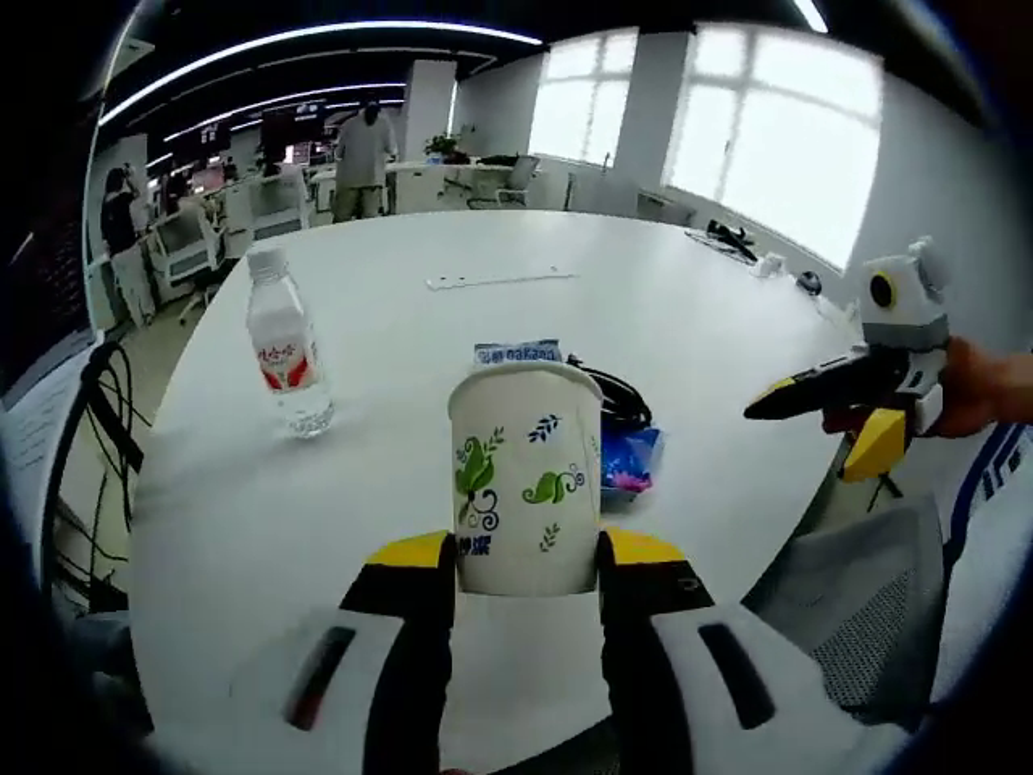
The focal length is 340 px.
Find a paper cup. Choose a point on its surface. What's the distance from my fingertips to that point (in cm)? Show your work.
Where the fingertips would meet: pixel (520, 517), depth: about 12.4 cm
Paper cup: pixel (525, 418), depth: about 11.3 cm
Forward = object depth - fingertip depth = 11.3 - 12.4 = -1.1 cm
Right of the fingertips: about 0.2 cm
Down from the fingertips: about -3.9 cm
Distance = sqrt(forward^2 + right^2 + down^2) = sqrt((-1.1)^2 + 0.2^2 + (-3.9)^2) = 4.1 cm
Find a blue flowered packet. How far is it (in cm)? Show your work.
Pixel: (493, 354)
Edge pixels: (475, 353), (559, 350)
Size in pixels = sqrt((559 - 475)^2 + (353 - 350)^2) = 84 px
Real size: about 9.7 cm
Distance from the camera = focal length * real size / size in pixels = 340 * 9.7 / 84 = 39.3 cm
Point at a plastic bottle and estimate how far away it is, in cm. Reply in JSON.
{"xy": [278, 322], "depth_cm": 20.3}
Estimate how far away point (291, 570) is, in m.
0.183
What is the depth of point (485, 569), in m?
0.096
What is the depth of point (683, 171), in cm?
231.6
